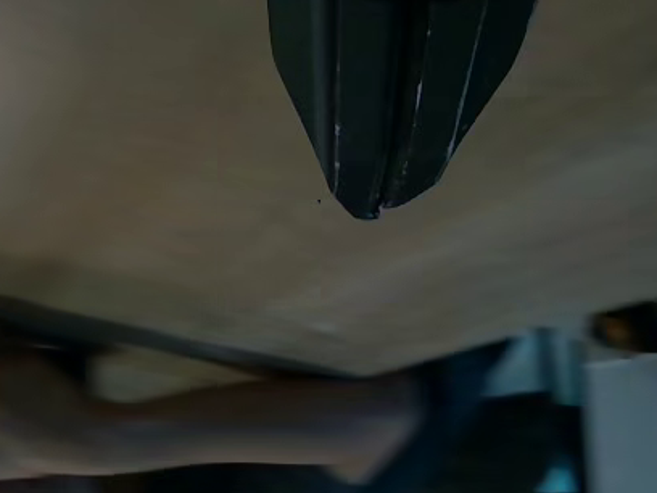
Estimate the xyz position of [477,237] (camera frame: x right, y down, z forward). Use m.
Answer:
(0.064, -0.004, 0.281)

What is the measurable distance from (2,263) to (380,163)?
334 mm

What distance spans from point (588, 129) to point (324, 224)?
4.50 inches

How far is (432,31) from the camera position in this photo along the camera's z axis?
0.07 meters

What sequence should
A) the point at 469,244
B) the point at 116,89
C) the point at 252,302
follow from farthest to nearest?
the point at 252,302 > the point at 469,244 > the point at 116,89

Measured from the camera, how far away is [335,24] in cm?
7.0

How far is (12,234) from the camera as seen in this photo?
12.99 inches

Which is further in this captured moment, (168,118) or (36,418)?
(36,418)

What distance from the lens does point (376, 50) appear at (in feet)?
0.23

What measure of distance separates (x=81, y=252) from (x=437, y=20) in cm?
30.4

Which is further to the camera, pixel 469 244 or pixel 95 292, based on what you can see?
pixel 95 292

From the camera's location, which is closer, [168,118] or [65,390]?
[168,118]

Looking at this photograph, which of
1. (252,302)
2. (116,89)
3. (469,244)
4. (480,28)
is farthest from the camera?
(252,302)

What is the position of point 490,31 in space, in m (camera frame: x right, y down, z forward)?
(0.018, -0.023, 0.072)

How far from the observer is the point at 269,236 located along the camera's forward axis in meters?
0.30

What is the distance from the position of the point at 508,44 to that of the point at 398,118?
1.5 cm

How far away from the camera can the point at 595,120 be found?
0.21m

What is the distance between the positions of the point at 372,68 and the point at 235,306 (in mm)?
315

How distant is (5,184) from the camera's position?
28.6cm

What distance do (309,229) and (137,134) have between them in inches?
3.33

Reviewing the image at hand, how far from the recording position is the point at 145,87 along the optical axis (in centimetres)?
22.0

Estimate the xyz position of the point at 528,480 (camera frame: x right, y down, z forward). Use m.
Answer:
(0.278, 0.324, 0.888)

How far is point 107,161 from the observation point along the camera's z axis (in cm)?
26.2
